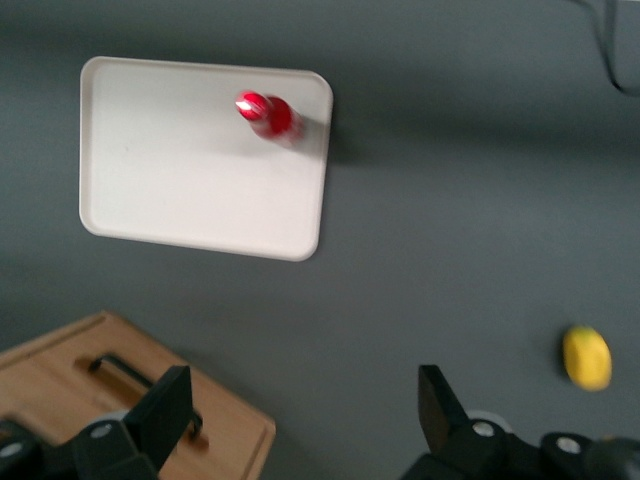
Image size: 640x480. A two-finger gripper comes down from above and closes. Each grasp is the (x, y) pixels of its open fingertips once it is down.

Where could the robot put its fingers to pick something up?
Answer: [[229, 128], [292, 97]]

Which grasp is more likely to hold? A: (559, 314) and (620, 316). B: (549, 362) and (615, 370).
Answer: B

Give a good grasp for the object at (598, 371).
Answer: [[554, 352], [613, 358]]

